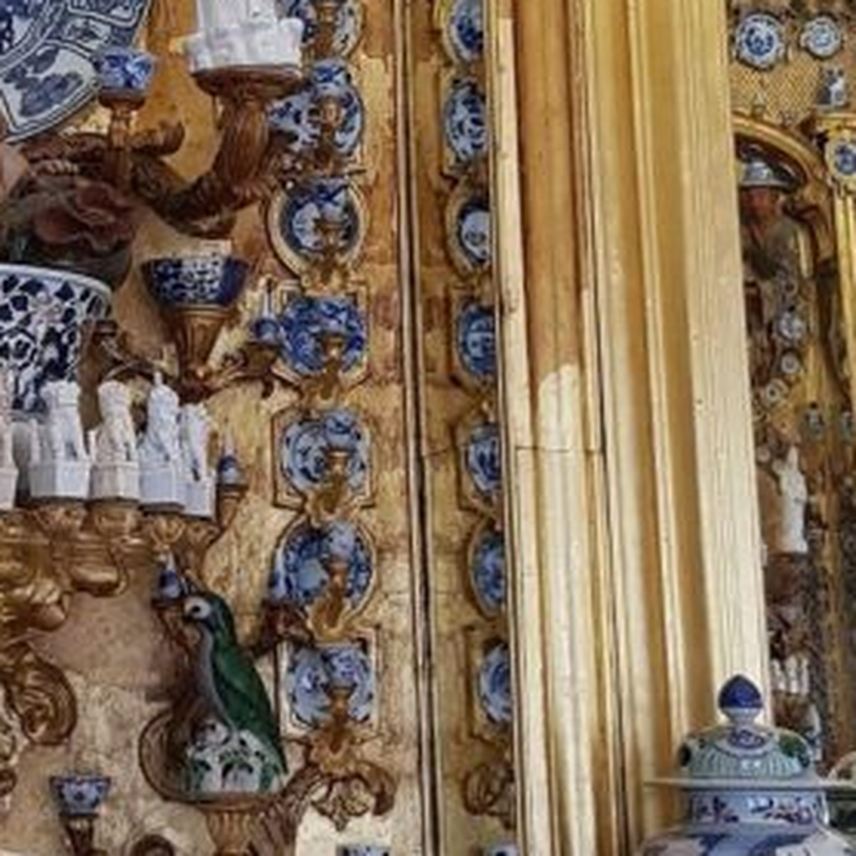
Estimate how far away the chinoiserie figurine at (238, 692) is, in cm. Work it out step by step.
Edge pixels: (203, 586), (200, 801)
True size ≈ 20.9 cm
Size in pixels = √((203 − 200)² + (801 − 586)²) = 215 px
Focal length ≈ 2460 px
Depth = focal length × true size ÷ size in pixels = 2460 × 20.9 ÷ 215 = 239.1 cm
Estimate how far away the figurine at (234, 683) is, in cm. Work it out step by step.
Edge pixels: (217, 593), (216, 801)
True size ≈ 20.1 cm
Size in pixels = √((217 − 216)² + (801 − 593)²) = 208 px
Depth = focal length × true size ÷ size in pixels = 2460 × 20.1 ÷ 208 = 237.7 cm
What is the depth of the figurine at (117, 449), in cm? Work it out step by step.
Edge pixels: (117, 380), (114, 504)
True size ≈ 13.4 cm
Size in pixels = √((117 − 114)² + (504 − 380)²) = 124 px
Depth = focal length × true size ÷ size in pixels = 2460 × 13.4 ÷ 124 = 265.8 cm
